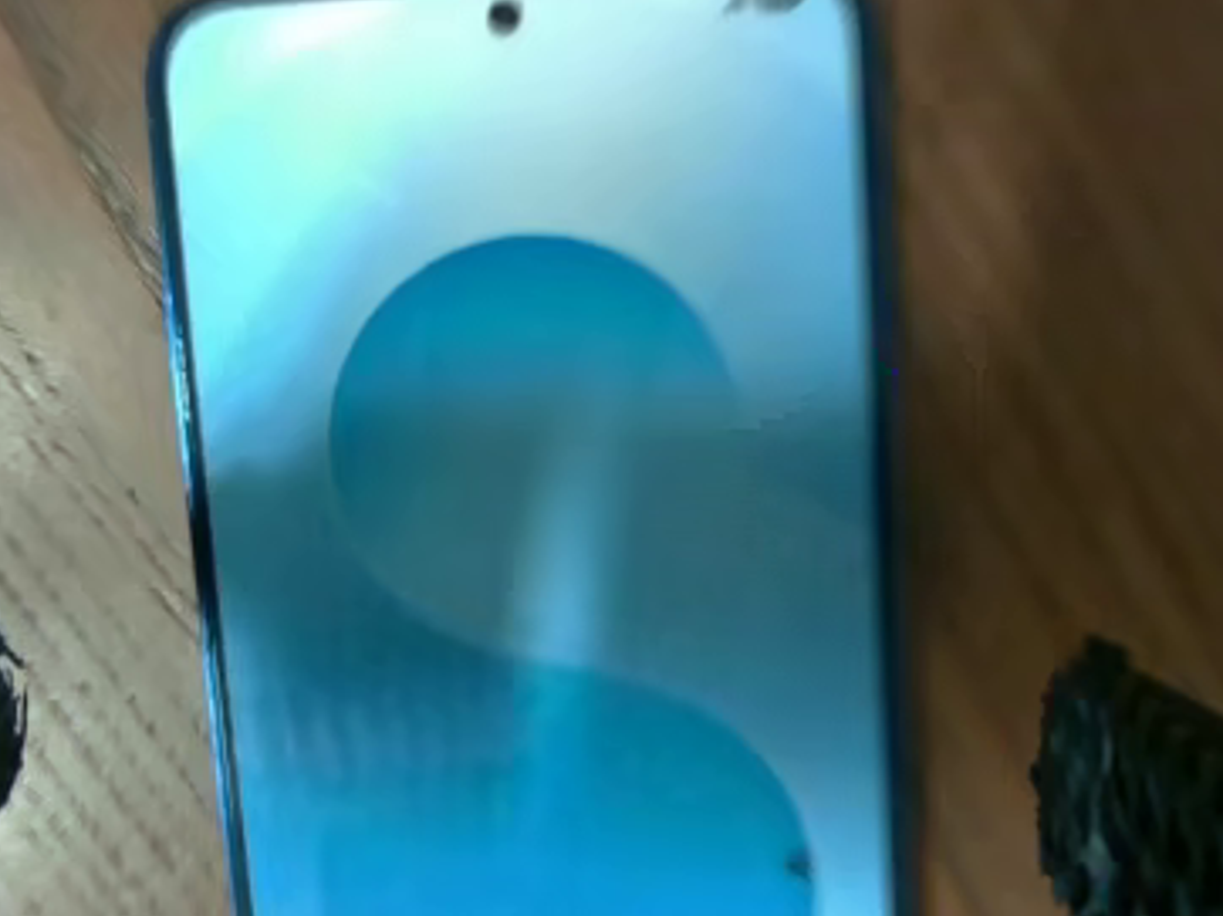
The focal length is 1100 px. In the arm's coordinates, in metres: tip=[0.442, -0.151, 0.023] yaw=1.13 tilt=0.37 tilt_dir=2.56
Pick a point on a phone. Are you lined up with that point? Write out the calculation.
Phone: at (525, 177)
Going straight down, the gripper lands at: (497, 610)
Error right in the picture ~ 0.003 m
Error up in the picture ~ 0.048 m
Picture right, in the arm's axes = (cos(yaw), sin(yaw)) = (cos(1.13), sin(1.13)) = (0.427, 0.904)
Picture up, in the arm's axes = (-sin(yaw), cos(yaw)) = (-0.904, 0.427)
Move = error right * picture right + error up * picture up = 0.003 * (0.427, 0.904) + 0.048 * (-0.904, 0.427) = (-0.042, 0.023) m
Target = tip + move = (0.442, -0.151) + (-0.042, 0.023) = (0.400, -0.128) m
Length of the move = sqrt((-0.042)**2 + 0.023**2) = 0.048 m
Lined up (within 0.02 m)? 0.048 >= 0.02, so no
